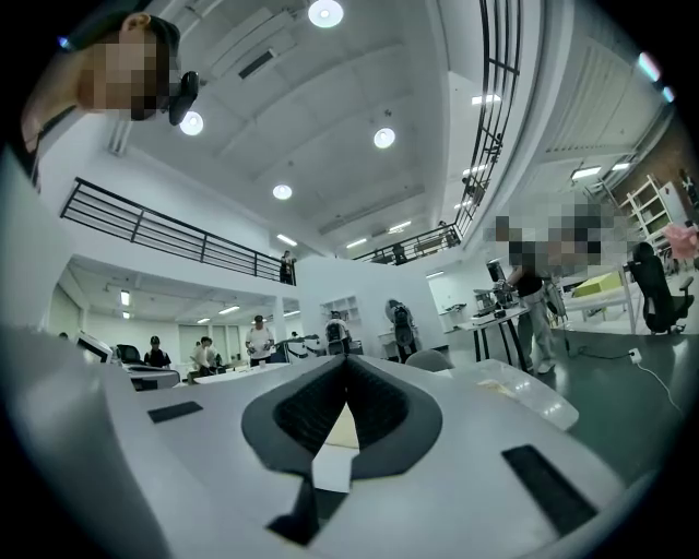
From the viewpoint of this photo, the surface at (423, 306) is 3.83m away.
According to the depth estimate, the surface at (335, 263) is 4.97m from the camera.
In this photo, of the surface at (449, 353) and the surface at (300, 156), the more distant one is the surface at (300, 156).
